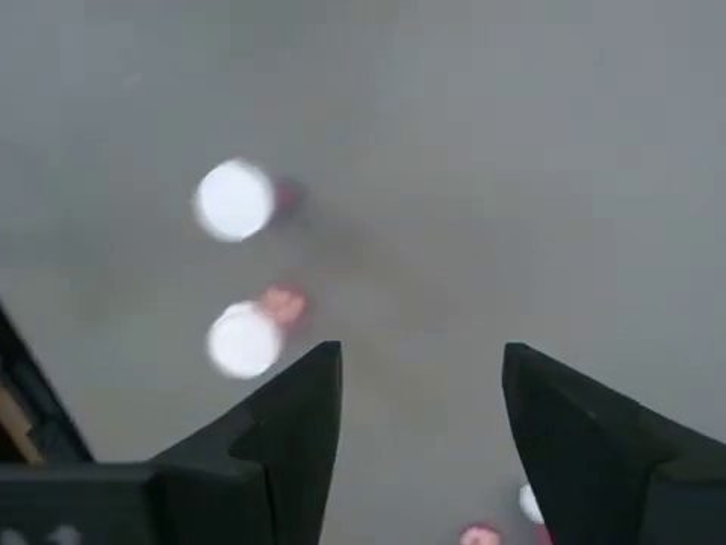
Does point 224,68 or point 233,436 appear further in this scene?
point 224,68

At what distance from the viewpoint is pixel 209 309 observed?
24.8cm

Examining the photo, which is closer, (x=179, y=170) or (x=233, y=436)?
(x=233, y=436)

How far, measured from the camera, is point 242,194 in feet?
0.56

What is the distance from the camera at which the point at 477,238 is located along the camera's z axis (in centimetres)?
23.0

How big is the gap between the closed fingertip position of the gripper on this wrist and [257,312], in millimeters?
91

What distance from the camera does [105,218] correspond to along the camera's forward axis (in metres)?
0.24

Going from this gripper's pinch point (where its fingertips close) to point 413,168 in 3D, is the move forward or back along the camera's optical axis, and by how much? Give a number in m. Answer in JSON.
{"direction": "forward", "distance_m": 0.117}

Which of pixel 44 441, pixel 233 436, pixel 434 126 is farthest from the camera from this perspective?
pixel 44 441

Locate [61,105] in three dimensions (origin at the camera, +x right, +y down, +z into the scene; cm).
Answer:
(-14.1, -7.8, 23.2)

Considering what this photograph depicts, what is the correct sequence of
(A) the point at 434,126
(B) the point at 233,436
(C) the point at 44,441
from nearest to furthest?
(B) the point at 233,436 < (A) the point at 434,126 < (C) the point at 44,441

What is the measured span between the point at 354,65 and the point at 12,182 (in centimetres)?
17.5

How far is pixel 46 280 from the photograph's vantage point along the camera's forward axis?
0.25 metres

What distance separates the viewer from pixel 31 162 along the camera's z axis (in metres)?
0.24

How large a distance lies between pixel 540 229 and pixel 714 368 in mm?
114

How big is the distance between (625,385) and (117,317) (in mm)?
260

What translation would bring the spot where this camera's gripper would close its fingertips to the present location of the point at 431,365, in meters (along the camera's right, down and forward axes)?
(0.021, 0.027, 0.137)

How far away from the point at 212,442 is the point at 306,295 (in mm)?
181

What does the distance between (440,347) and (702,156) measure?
5.82 inches

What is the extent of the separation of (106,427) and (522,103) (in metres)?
0.27

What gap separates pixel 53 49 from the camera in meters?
0.23

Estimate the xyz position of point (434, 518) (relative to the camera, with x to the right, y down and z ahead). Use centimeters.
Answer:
(4.0, 13.5, 26.5)

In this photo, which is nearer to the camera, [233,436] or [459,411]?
[233,436]

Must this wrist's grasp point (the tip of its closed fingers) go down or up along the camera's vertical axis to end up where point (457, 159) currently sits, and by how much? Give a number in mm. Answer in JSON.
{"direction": "up", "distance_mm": 72}

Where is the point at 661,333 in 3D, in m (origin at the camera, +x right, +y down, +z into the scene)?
(0.146, 0.030, 0.233)

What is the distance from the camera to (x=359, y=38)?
0.22 metres

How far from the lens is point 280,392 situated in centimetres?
7.8
